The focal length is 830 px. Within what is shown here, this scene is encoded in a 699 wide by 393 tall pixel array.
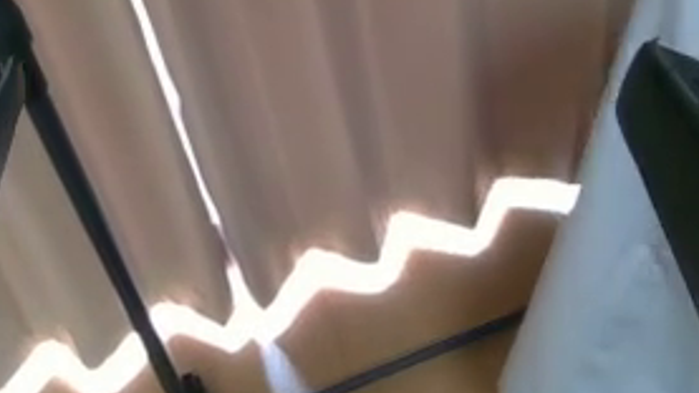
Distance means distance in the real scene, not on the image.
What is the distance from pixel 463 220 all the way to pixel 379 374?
280 mm

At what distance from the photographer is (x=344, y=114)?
1.098m

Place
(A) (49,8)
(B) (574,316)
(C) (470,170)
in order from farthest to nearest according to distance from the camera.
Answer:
(C) (470,170)
(A) (49,8)
(B) (574,316)

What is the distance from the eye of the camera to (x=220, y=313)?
1304 millimetres

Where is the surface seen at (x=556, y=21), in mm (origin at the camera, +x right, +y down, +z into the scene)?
(271, -237, 1120)

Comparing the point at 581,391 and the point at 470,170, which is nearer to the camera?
the point at 581,391

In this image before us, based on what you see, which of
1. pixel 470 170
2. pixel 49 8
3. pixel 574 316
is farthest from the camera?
pixel 470 170

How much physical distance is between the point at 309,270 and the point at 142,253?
0.266 m

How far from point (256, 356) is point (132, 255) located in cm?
24.4

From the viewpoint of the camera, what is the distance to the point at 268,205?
118.5 centimetres

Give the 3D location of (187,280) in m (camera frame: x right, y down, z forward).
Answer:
(-0.246, 0.124, 1.239)

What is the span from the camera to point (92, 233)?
0.721 metres

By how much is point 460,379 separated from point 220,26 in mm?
607

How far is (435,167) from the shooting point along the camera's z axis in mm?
1231

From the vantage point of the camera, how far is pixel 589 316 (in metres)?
0.685

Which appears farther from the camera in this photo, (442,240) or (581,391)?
(442,240)

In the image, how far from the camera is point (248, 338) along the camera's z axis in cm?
129.8

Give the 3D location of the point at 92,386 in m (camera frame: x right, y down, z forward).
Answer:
(-0.409, 0.298, 1.299)

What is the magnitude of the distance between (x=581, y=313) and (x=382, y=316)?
0.629 meters

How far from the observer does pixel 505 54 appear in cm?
112.5

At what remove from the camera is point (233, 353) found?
50.50 inches

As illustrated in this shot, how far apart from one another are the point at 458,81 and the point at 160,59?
409mm
